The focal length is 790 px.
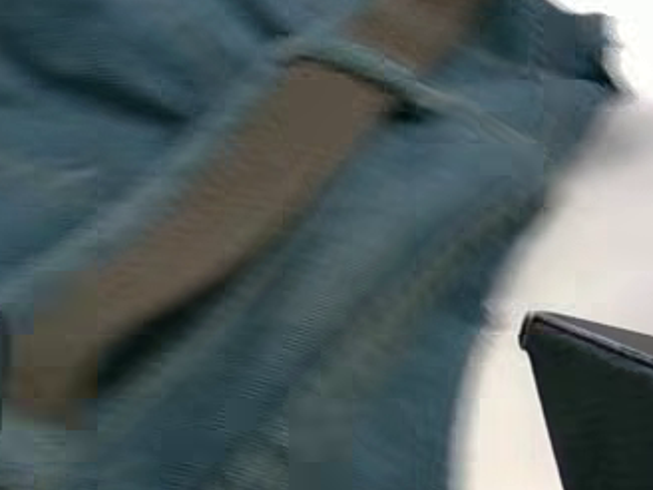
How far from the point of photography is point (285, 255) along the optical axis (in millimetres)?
216

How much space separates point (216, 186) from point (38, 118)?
0.196 feet

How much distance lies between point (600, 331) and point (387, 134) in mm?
174

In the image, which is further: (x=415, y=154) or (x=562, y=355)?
(x=415, y=154)

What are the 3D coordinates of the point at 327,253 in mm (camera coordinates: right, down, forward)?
(0, 3, 224)

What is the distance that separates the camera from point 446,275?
0.791ft

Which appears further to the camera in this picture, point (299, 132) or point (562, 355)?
point (299, 132)

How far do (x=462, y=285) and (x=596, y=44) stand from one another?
194mm

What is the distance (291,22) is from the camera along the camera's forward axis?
11.93 inches

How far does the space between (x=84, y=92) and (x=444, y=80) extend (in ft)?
0.461

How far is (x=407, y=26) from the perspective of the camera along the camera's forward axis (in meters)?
0.314

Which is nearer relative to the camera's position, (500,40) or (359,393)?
(359,393)

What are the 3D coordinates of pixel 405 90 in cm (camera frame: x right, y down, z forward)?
(2.5, -5.1, 27.1)

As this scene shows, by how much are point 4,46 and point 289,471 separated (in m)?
0.160

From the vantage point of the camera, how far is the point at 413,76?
28.4 centimetres

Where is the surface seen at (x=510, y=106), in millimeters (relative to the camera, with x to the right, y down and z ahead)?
(70, -53, 319)

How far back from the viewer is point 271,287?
0.684ft

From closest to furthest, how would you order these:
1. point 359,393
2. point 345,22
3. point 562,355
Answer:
point 562,355 → point 359,393 → point 345,22

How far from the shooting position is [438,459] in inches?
7.81

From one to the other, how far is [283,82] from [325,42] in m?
0.033

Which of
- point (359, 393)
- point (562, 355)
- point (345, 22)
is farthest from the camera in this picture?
point (345, 22)

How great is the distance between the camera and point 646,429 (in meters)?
0.080

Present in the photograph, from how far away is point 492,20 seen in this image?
352 mm
